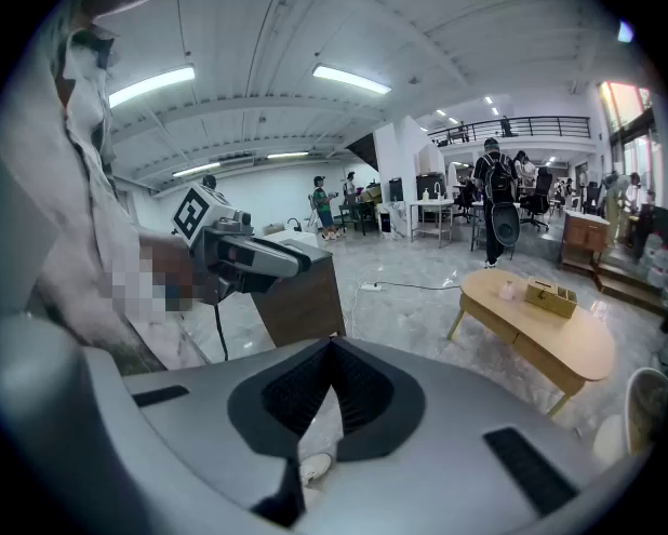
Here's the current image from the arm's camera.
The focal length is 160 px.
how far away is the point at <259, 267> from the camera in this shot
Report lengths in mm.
178 mm
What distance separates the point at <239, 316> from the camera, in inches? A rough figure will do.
75 in
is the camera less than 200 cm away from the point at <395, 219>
no
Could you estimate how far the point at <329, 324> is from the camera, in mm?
1135 mm
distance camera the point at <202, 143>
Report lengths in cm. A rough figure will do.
242 cm
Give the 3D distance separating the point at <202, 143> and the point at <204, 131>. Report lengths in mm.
527 mm
